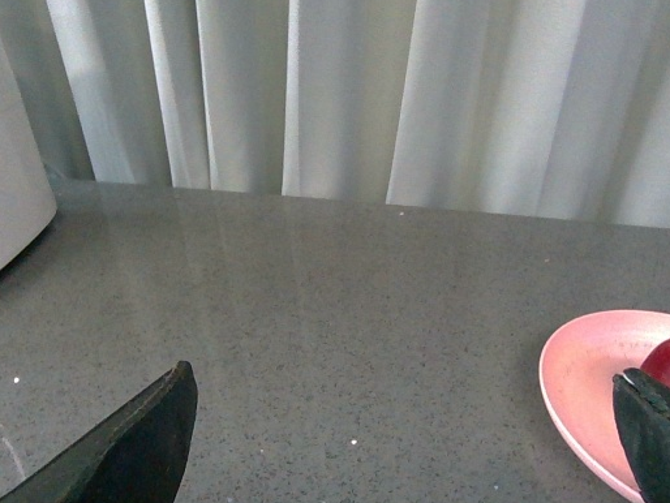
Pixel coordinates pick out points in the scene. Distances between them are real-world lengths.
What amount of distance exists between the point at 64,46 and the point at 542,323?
700 millimetres

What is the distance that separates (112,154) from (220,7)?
0.297 metres

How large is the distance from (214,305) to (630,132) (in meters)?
0.544

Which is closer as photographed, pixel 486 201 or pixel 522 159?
pixel 522 159

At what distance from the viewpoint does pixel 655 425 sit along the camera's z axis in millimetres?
83

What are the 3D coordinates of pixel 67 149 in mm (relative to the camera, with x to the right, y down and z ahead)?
(-421, -161, 837)

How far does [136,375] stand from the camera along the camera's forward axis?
1.454 feet

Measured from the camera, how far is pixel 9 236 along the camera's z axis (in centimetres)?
57.8

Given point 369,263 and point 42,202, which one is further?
point 42,202

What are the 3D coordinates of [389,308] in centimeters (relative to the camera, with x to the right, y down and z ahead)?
(5.5, 5.7, 52.1)

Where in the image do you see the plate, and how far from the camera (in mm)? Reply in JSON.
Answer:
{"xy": [582, 386], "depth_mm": 416}

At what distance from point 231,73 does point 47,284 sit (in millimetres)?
340

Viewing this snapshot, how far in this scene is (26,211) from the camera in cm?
60.8

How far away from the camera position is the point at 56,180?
0.847 metres

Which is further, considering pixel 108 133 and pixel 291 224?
pixel 108 133

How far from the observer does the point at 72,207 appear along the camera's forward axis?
74.6 cm

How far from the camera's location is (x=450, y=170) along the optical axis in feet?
2.333

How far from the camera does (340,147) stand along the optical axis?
2.361 ft
